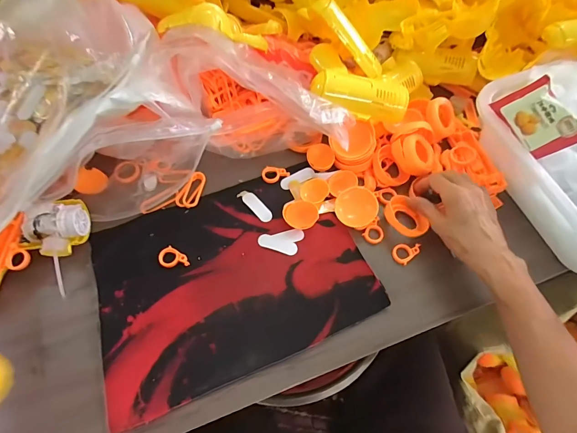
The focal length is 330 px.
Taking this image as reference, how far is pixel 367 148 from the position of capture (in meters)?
0.448

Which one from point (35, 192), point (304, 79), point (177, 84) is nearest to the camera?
point (35, 192)

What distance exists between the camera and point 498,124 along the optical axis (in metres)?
0.401

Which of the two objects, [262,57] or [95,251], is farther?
[262,57]

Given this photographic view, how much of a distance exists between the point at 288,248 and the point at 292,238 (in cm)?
1.5

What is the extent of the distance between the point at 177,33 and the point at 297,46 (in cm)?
18.9

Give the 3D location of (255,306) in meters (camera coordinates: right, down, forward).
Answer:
(-0.039, 0.104, 0.379)

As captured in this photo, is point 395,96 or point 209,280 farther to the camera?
point 395,96

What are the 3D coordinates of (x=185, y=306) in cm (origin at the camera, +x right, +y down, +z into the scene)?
(-11.8, 10.3, 37.8)

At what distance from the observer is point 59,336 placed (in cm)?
36.5

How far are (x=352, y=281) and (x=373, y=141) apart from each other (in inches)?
7.57

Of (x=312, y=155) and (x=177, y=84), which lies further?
(x=312, y=155)

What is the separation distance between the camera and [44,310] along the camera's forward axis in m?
0.378

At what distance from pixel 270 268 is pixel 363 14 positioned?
40.7 centimetres

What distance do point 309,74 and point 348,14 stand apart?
0.138 meters

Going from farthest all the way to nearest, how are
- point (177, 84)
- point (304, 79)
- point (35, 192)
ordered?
point (304, 79) → point (177, 84) → point (35, 192)

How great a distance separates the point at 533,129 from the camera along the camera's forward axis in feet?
1.263

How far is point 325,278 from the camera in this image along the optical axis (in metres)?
0.397

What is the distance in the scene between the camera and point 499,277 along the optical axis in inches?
12.97

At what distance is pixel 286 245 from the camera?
0.415 m

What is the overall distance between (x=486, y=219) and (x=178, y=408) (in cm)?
38.2

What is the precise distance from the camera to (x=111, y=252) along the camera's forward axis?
412mm

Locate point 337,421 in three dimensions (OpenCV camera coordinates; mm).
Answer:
(77, 318, 511)
